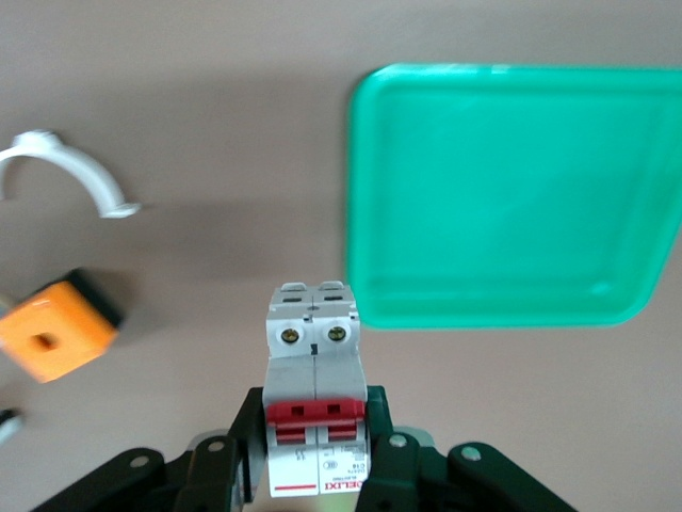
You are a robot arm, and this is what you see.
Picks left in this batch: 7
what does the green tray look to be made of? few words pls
Smooth, shiny plastic
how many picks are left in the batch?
There are 7 picks left in this batch.
For pixel (131, 414) and the stiff white-grey circuit breaker at (313, 389), whose distance to the camera is larger?
pixel (131, 414)
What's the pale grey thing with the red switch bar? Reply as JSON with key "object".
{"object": "circuit breaker"}
whether pixel (489, 113) is farther from the viewer than pixel (199, 336)
nope
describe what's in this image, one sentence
A black two-fingered gripper holds a pale grey circuit breaker with a red toggle over a plain greyish-beige surface, with a green tray, a white curved piece and an orange and black block lying nearby.
